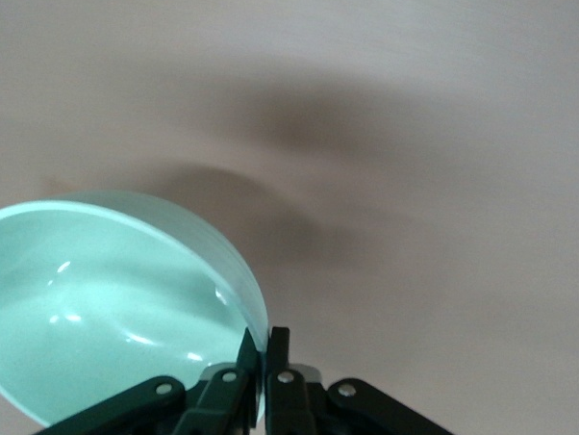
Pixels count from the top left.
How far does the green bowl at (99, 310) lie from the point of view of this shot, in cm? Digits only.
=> 19.5
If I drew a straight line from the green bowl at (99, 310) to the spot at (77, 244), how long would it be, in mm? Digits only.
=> 38
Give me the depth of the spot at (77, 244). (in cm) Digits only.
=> 18.2
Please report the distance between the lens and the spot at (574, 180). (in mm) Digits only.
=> 209
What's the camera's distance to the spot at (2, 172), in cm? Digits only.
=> 25.2
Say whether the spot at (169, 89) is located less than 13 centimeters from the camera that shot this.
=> Nope.
